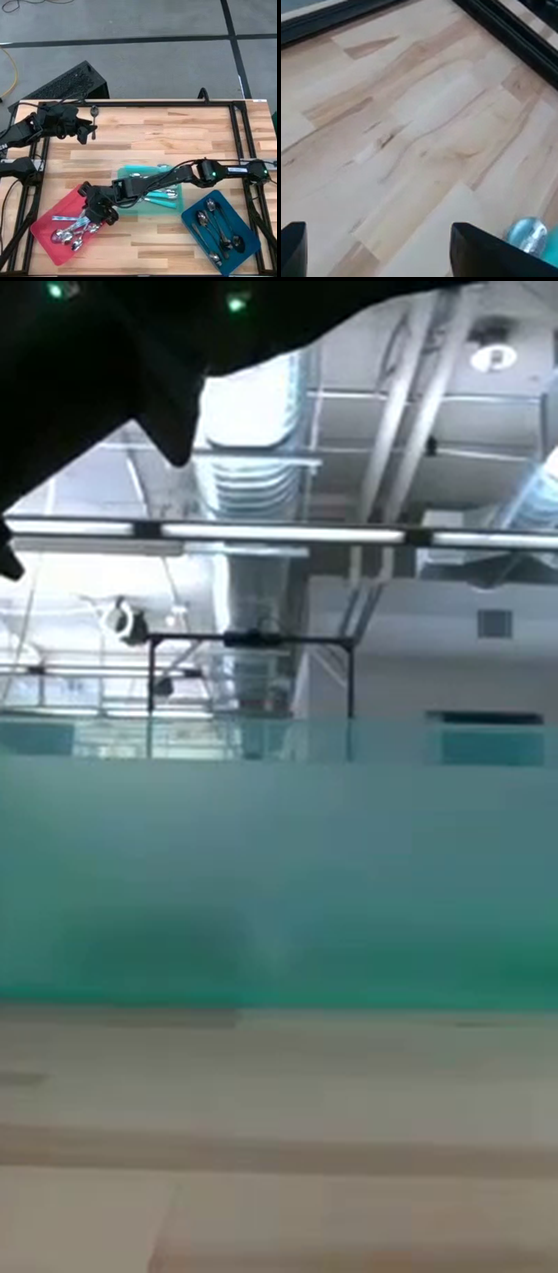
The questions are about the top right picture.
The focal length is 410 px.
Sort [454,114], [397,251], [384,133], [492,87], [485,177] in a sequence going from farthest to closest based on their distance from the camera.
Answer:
[492,87], [454,114], [485,177], [384,133], [397,251]

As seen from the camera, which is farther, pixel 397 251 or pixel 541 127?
pixel 541 127

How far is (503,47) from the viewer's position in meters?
0.689

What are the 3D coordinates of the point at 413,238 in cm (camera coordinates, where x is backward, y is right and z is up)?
(-36.1, -0.6, -8.8)

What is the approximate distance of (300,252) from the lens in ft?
0.281

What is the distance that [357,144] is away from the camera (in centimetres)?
39.4

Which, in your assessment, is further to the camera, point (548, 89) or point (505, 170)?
point (548, 89)

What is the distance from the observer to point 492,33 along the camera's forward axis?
27.64 inches

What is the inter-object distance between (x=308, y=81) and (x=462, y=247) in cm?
34.5

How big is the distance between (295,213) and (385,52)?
26.6 centimetres

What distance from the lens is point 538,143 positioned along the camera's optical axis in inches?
22.25

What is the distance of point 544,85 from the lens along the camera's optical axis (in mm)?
681

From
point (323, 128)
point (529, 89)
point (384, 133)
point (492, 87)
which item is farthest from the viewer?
point (529, 89)

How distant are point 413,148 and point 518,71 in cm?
30.0

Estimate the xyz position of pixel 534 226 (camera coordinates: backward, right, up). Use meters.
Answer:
(-0.422, 0.110, -0.087)

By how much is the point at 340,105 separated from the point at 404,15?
0.232m

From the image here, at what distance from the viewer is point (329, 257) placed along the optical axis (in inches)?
11.98

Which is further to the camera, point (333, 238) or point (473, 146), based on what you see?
point (473, 146)

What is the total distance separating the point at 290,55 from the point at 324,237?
207mm

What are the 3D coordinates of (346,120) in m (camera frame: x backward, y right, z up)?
(-0.406, -0.074, 0.018)

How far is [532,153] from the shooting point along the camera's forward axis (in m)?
0.543

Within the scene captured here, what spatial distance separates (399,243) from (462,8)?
47.3cm

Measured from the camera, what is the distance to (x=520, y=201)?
47.3cm
